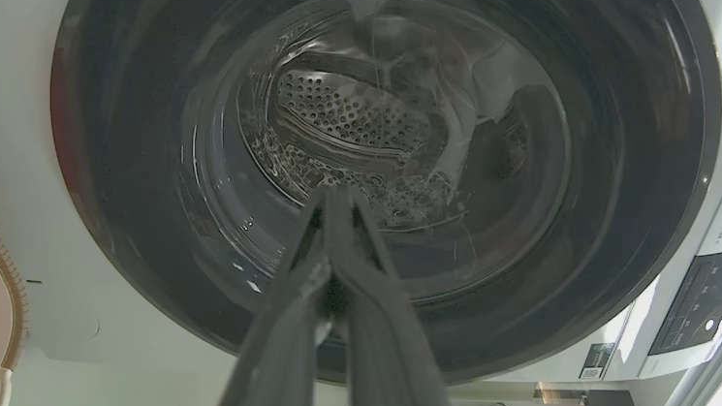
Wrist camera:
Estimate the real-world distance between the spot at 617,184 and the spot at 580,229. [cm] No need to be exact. 5 cm
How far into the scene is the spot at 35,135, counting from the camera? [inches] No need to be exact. 15 in
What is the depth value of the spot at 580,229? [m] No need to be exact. 0.38 m
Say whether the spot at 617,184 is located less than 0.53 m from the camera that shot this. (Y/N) Y
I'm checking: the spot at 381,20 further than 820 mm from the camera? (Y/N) N
